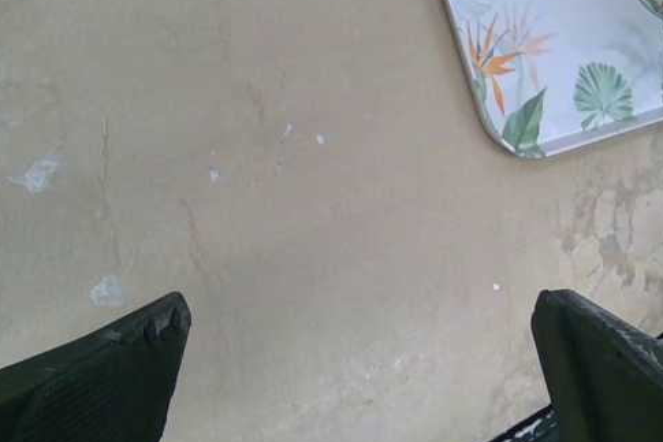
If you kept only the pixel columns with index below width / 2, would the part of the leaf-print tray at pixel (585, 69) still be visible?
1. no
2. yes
1

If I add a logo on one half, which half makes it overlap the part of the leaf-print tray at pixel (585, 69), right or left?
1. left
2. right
2

